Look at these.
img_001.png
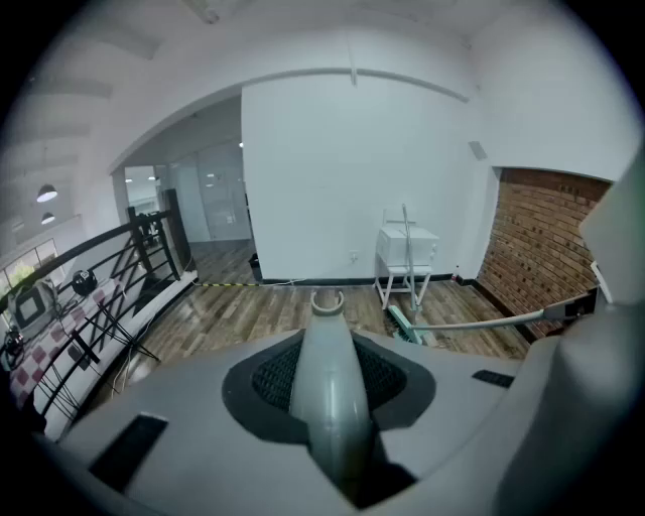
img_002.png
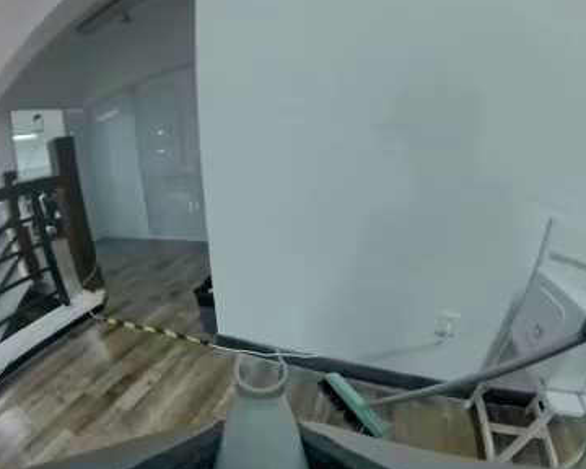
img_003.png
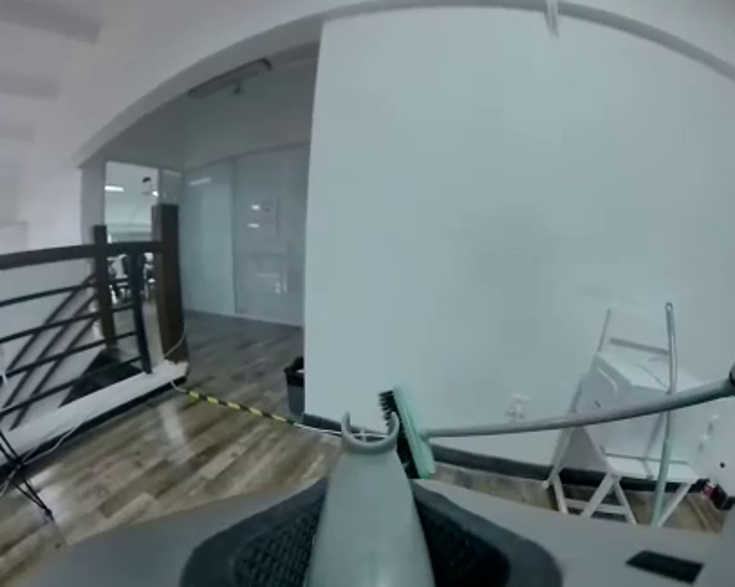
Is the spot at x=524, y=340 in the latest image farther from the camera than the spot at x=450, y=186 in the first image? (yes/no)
No.

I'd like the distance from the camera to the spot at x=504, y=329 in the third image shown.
3.4 feet.

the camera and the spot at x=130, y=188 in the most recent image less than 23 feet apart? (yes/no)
Yes.

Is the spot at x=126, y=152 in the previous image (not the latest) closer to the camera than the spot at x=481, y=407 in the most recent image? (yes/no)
No.

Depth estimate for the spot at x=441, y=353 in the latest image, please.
3.6 feet.

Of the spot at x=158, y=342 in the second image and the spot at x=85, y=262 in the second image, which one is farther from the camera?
The spot at x=85, y=262 in the second image.

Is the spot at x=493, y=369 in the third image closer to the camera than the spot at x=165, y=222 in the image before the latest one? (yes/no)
Yes.

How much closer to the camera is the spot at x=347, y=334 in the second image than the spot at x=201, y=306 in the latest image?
10.0 feet.

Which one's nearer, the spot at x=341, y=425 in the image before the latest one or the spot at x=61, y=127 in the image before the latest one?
The spot at x=341, y=425 in the image before the latest one.

